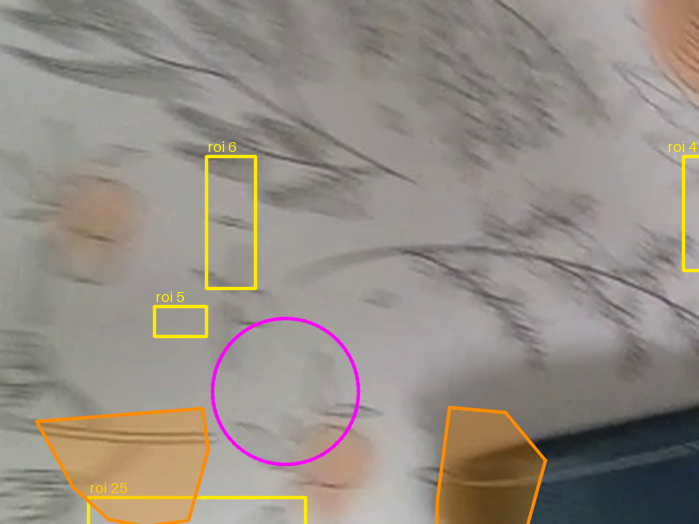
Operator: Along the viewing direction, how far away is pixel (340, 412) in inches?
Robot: 6.8 inches.
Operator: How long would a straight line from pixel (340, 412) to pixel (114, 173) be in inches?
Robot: 2.2 inches.
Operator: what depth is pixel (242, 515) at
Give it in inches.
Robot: 6.6 inches.
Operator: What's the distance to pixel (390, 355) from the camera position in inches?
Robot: 7.0 inches.
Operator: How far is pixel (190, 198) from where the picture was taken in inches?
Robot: 6.7 inches.
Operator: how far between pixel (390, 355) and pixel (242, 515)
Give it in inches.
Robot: 1.5 inches.
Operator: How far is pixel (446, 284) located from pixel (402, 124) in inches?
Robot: 1.2 inches.
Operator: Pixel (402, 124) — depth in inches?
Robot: 7.2 inches.
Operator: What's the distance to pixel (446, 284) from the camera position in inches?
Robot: 7.2 inches.
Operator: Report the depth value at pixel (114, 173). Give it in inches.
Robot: 6.6 inches.
